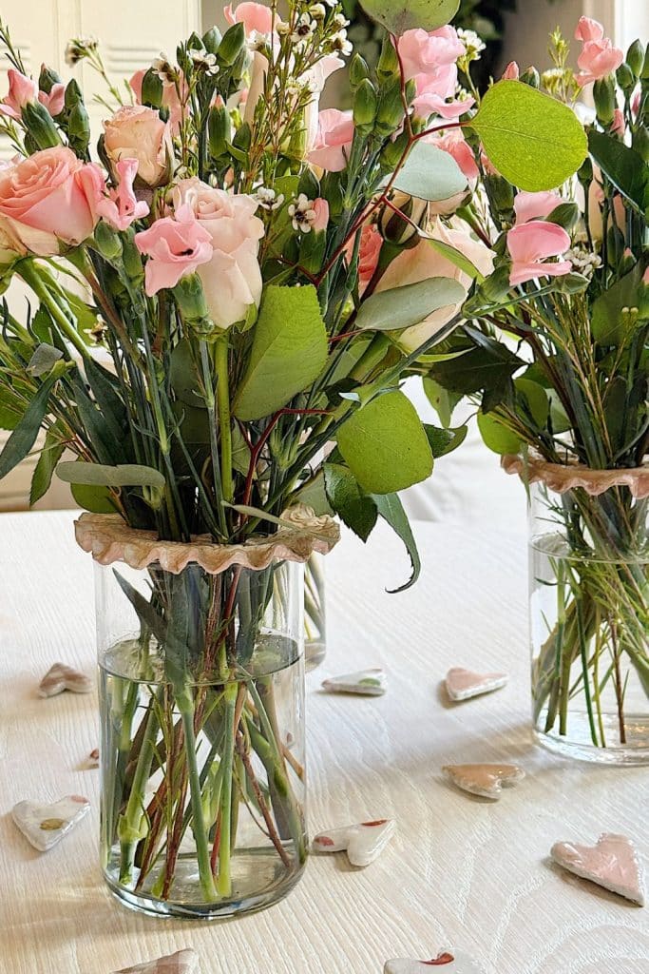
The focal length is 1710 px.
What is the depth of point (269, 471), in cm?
75.0
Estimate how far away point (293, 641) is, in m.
0.771
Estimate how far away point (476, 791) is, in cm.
87.0
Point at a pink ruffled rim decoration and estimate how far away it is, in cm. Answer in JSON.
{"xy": [201, 548], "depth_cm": 71.9}
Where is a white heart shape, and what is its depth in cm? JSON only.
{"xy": [357, 841], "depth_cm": 81.6}
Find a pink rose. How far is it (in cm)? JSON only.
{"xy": [228, 248], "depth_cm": 64.4}
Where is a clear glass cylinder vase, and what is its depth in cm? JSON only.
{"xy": [200, 737], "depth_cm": 74.1}
